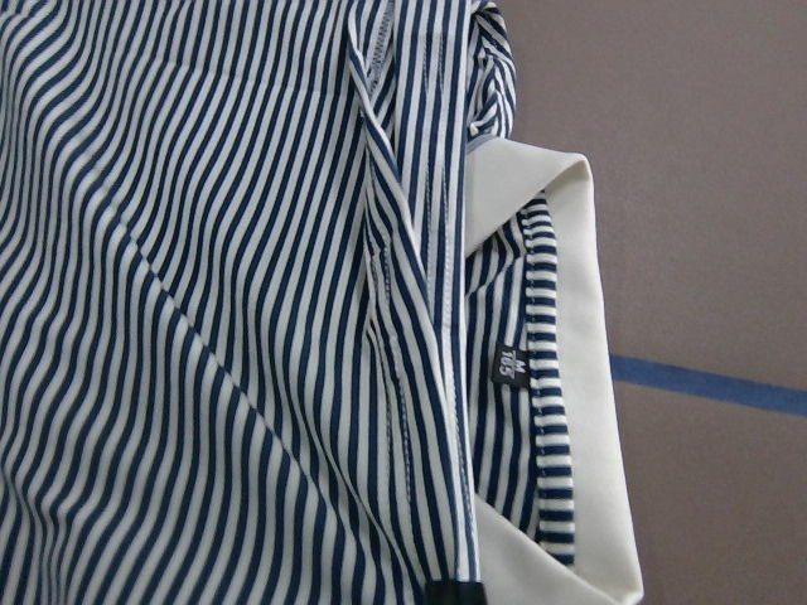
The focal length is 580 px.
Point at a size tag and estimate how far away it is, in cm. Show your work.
Pixel: (511, 362)
Edge pixels: (493, 362), (527, 369)
Span in the image = sqrt((527 - 493)^2 + (369 - 362)^2) = 35 px
Physical span: about 1.3 cm
Depth = focal length * physical span / span in the image = 580 * 1.3 / 35 = 21.5 cm
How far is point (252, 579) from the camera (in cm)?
17.1
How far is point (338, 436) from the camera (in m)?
0.186
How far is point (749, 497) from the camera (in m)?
0.196
